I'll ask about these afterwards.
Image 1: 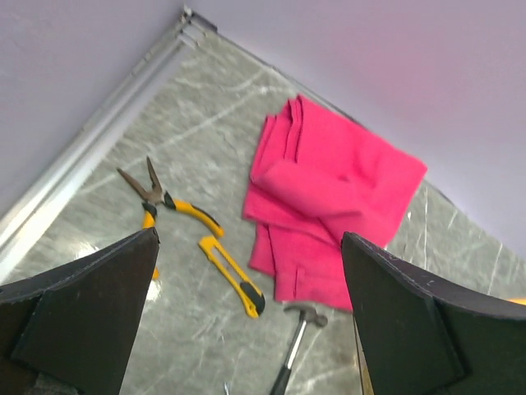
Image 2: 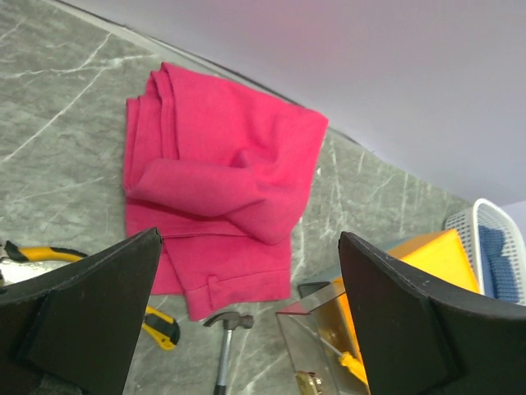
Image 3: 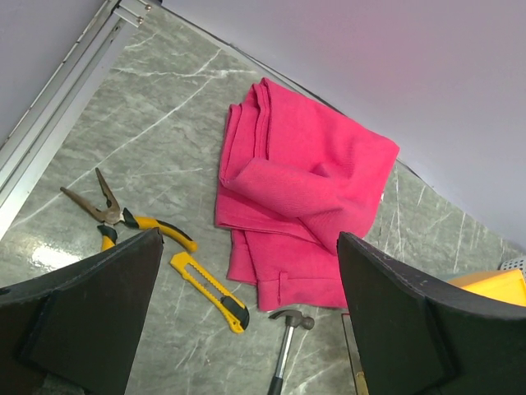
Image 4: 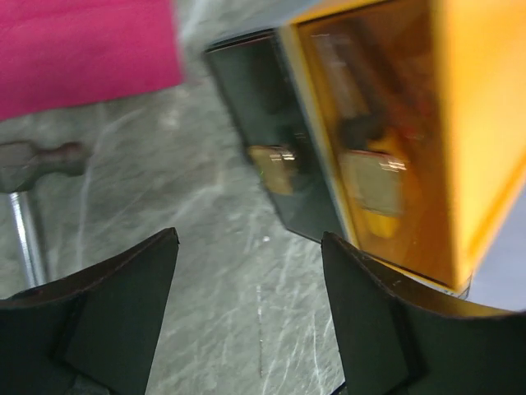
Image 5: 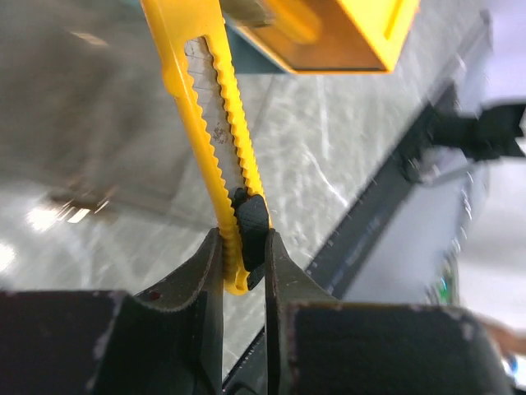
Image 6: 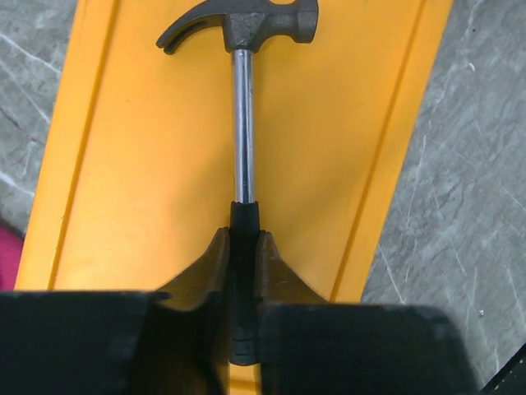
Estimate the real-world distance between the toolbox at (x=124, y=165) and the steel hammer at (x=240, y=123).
5.6 centimetres
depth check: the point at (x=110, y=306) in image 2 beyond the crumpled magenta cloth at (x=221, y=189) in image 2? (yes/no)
No
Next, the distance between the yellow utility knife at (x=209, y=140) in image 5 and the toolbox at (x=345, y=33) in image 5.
9.0 centimetres
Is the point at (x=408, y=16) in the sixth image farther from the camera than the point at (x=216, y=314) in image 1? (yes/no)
No
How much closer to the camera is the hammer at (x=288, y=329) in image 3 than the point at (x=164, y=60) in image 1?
8.7 centimetres
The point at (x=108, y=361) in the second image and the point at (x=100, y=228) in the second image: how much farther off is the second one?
27.1 centimetres
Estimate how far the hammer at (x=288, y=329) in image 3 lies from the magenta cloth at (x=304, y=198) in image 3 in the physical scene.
17.9 centimetres
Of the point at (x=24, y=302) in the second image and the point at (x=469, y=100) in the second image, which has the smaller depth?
The point at (x=24, y=302) in the second image
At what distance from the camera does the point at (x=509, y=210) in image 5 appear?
100.8 centimetres
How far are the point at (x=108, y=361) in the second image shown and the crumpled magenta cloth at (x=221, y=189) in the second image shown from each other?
28.4 centimetres
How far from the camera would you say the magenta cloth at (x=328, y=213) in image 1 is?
45.9 centimetres
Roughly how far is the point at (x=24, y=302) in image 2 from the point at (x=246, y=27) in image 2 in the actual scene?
47.2 centimetres
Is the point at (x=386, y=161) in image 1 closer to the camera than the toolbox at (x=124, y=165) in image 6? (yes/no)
No
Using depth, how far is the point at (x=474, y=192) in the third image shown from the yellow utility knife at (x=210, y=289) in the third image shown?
63.3 centimetres
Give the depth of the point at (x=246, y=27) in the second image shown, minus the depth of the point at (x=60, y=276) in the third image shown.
36.7 centimetres
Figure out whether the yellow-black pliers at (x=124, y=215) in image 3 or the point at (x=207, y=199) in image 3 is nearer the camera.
The yellow-black pliers at (x=124, y=215) in image 3
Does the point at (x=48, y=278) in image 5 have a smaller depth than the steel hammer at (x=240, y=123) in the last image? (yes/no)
No
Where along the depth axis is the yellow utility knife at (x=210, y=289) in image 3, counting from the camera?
39.9 centimetres
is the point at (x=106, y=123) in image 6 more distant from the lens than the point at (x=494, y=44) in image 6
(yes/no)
No
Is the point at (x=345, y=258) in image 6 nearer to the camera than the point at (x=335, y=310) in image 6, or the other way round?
The point at (x=335, y=310) in image 6
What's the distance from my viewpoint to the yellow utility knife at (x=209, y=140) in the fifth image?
11.2 centimetres
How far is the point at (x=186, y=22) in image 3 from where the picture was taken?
49.7 centimetres
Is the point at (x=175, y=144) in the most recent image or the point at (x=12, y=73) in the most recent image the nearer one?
The point at (x=175, y=144) in the most recent image
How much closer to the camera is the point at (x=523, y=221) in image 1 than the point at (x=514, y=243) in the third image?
17.0 centimetres
